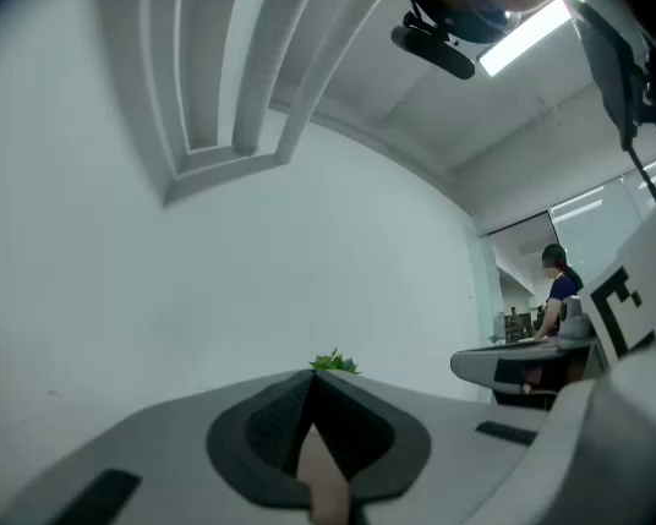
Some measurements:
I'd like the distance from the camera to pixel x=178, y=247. 22.7 in
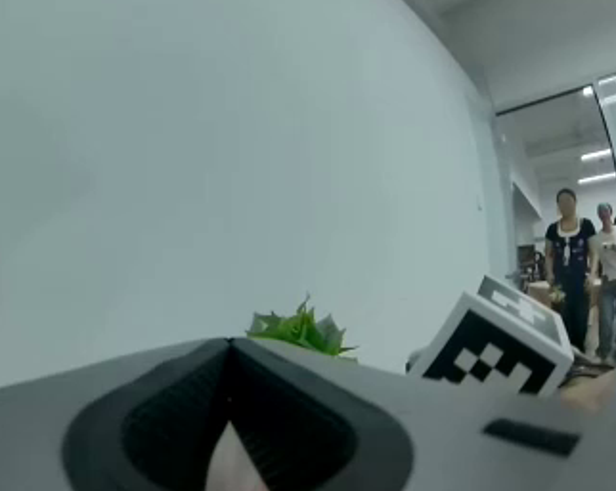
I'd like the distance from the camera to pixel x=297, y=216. 23.9 in
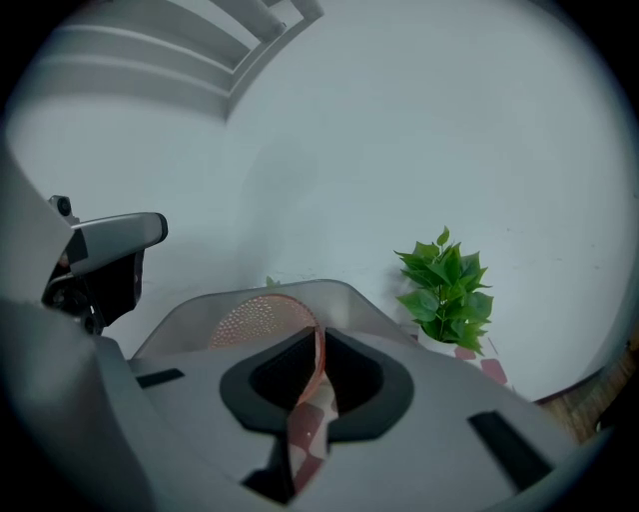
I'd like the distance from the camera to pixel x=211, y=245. 21.4 in
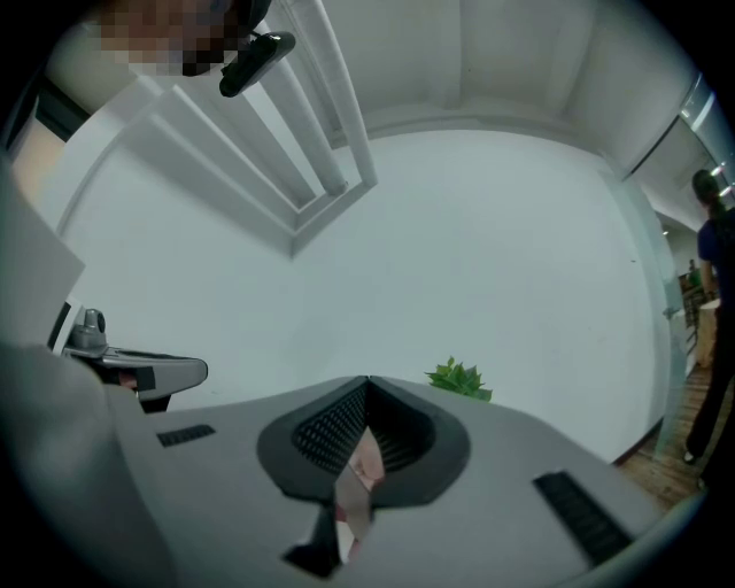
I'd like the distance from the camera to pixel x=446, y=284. 27.3 in
